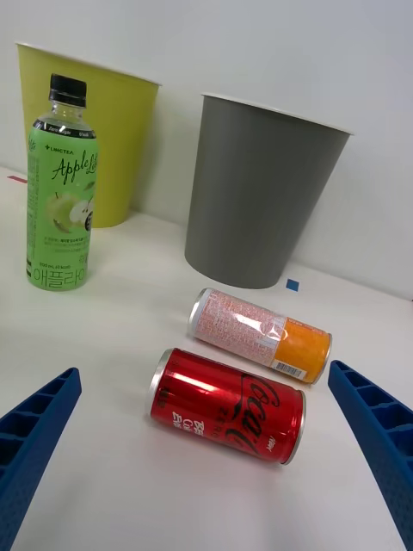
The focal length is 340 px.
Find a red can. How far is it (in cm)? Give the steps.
Location: (228, 406)
Edge pixels: (151, 381), (302, 431)
Size in pixels = √((302 - 151)² + (431 - 381)²) = 159 px
Real size ≈ 10.5 cm
Depth = focal length · real size / size in pixels = 340 · 10.5 / 159 = 22.5 cm
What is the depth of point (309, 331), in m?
0.317
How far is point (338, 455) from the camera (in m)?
0.262
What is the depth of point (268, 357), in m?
0.316
